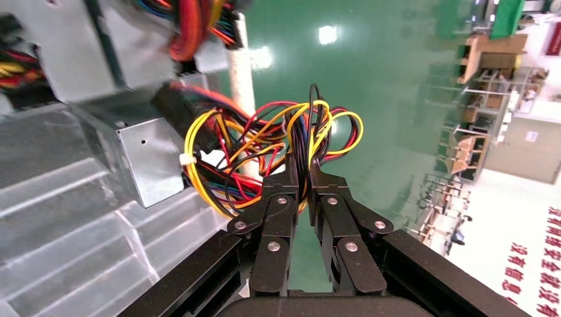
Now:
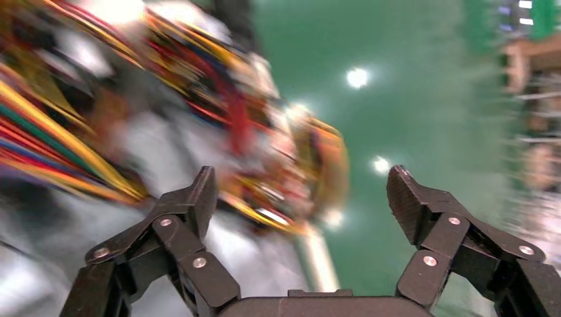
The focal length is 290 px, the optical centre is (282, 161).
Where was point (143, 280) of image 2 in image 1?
on the gripper
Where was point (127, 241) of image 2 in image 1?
on the gripper
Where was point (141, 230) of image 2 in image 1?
on the gripper
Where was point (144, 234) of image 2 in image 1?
on the gripper
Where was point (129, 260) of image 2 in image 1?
on the gripper
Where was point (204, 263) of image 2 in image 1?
on the gripper
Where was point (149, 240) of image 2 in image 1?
on the gripper
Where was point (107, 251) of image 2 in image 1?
on the gripper
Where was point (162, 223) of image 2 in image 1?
on the gripper
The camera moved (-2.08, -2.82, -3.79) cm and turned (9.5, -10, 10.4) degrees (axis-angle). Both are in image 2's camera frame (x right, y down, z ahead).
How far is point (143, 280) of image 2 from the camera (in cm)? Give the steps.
Same point in image 1: it moves with the camera, so can't triangulate
Depth ≈ 9.7 cm
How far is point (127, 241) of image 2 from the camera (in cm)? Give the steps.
Same point in image 1: it moves with the camera, so can't triangulate
Depth ≈ 9.2 cm
